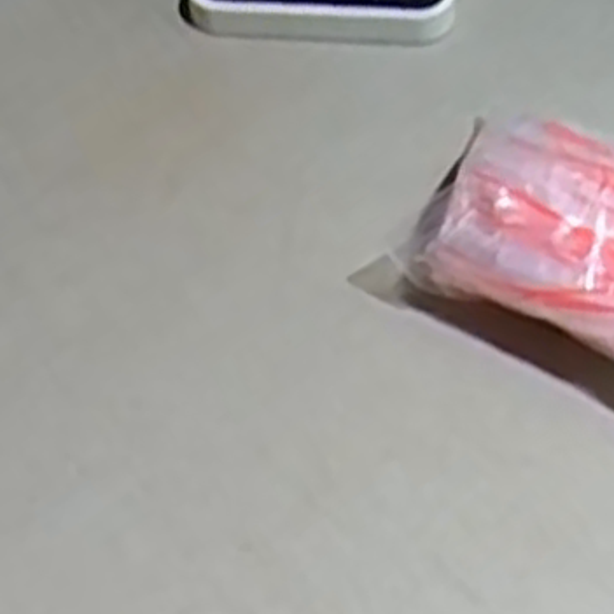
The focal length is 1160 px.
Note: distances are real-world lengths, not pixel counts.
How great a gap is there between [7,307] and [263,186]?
13.6 cm

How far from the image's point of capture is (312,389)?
51.2cm

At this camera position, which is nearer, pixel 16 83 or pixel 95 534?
pixel 95 534

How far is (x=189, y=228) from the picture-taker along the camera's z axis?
0.565 m

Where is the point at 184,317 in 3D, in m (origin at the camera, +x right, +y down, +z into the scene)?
(-0.057, 0.005, 0.542)

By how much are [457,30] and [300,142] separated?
4.22 inches

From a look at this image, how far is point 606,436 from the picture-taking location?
495mm

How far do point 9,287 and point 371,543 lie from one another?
211 millimetres

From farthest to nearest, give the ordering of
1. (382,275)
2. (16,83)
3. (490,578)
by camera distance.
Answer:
(16,83) → (382,275) → (490,578)

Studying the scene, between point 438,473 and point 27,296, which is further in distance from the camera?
point 27,296

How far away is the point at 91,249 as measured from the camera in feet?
1.850

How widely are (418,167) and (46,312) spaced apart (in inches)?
7.62

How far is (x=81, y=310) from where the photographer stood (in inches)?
21.53

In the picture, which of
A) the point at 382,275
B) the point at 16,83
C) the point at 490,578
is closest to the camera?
the point at 490,578

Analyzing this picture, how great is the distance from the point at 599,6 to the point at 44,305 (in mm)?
329

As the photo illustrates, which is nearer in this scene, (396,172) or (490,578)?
(490,578)

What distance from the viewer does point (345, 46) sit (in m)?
0.614

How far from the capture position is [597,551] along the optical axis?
1.547 feet

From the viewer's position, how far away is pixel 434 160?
57.0 cm

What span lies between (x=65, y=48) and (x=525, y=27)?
25.0 centimetres

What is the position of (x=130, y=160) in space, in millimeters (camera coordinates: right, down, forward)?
(-91, -76, 591)

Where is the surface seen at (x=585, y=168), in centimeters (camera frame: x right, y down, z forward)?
(11.9, -5.9, 48.9)

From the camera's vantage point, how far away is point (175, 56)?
627 millimetres
